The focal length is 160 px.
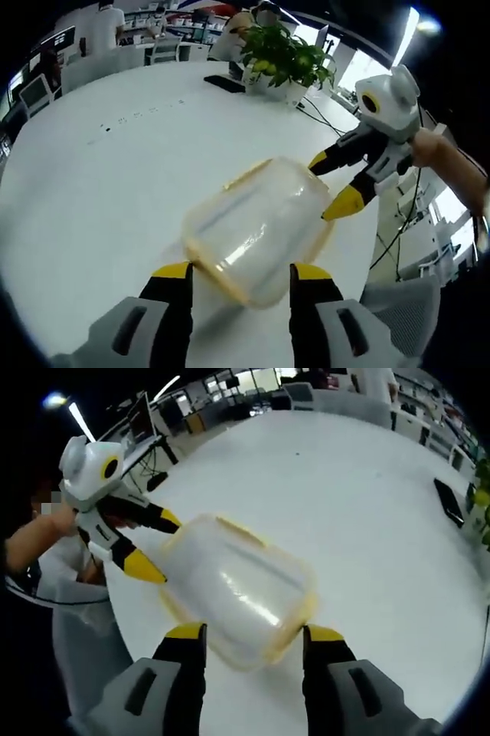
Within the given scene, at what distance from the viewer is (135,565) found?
0.132 metres

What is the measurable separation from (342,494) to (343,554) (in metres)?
0.127

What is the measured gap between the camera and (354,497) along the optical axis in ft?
0.768

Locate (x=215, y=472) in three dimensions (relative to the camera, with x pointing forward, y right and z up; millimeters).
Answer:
(395, -97, 224)

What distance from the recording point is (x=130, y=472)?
69.4 cm

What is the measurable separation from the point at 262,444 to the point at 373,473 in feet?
1.102

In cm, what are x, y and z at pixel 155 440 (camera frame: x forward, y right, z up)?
(44.8, -38.9, 45.9)

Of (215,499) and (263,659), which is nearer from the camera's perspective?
(263,659)

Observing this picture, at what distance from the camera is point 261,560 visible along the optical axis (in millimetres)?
230

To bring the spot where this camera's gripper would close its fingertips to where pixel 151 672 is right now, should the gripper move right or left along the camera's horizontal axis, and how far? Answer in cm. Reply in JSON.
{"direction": "left", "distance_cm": 5.4}

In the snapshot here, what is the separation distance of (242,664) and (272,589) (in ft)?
0.346

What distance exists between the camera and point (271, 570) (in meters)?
0.227

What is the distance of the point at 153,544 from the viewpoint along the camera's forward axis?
0.319m

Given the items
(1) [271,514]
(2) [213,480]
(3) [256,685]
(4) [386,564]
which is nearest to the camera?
(3) [256,685]

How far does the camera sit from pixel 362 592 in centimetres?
16.4

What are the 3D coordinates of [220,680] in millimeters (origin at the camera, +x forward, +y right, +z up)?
(157, -39, -159)

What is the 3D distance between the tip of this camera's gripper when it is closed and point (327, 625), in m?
0.087

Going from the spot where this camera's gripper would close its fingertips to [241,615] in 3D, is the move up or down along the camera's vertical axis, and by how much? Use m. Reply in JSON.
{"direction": "down", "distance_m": 0.025}

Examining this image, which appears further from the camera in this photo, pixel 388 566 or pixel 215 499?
pixel 215 499

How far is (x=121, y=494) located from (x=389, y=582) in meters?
0.368

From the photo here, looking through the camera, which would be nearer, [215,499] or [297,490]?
[297,490]

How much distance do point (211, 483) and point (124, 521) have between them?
0.246m

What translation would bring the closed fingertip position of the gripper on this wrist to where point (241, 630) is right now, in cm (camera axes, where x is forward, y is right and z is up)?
(6.4, -2.4, -4.2)

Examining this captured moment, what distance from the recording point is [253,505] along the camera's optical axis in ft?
0.933

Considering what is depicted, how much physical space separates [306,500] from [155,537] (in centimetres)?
33.2

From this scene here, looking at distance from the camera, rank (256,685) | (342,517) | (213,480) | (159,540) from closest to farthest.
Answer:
(256,685) → (342,517) → (159,540) → (213,480)

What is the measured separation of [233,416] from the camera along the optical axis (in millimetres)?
3394
